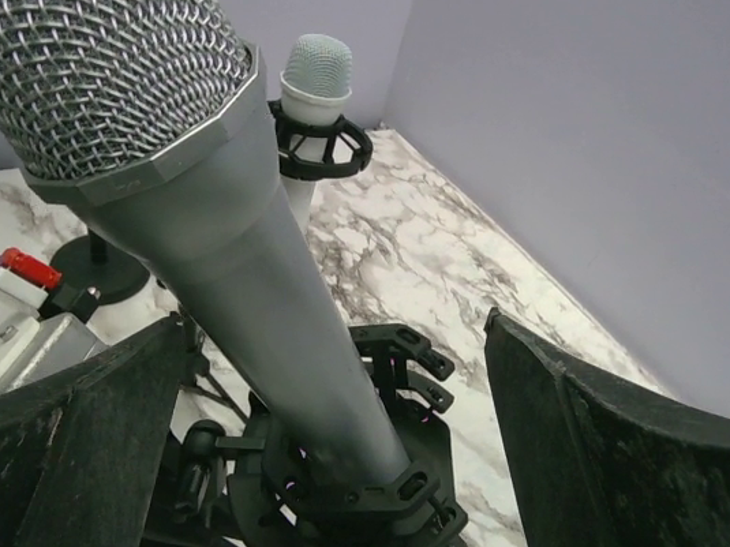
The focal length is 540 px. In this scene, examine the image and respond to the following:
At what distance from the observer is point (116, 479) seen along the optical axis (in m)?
0.11

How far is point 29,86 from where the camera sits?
0.288 ft

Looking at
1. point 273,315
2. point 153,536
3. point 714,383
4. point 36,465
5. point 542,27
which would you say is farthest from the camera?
point 542,27

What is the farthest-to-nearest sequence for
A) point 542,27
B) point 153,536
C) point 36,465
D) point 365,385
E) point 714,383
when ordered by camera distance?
1. point 542,27
2. point 714,383
3. point 153,536
4. point 365,385
5. point 36,465

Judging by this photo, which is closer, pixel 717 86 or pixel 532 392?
pixel 532 392

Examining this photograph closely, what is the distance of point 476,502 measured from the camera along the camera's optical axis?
523 millimetres

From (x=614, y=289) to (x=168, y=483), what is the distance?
26.30 inches

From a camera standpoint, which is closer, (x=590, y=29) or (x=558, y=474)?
(x=558, y=474)

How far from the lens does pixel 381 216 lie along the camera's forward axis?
82.5cm

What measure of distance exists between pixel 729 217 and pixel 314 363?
619mm

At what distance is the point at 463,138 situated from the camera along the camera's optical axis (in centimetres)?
90.7

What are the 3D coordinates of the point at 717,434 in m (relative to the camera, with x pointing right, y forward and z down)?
(0.044, 0.067, 0.020)

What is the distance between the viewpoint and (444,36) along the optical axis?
2.917 ft

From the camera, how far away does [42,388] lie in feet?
0.31

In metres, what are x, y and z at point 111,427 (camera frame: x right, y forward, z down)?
(-0.050, 0.104, 0.030)

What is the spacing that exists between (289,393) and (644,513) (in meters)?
0.10

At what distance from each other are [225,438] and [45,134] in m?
0.15

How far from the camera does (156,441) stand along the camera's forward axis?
0.415 ft

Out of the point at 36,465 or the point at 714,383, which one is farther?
the point at 714,383

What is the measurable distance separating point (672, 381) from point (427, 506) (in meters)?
0.64

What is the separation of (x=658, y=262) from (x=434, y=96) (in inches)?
18.54

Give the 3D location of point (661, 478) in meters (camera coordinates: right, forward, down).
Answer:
(0.036, 0.065, 0.025)

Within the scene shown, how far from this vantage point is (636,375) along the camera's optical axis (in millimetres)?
699
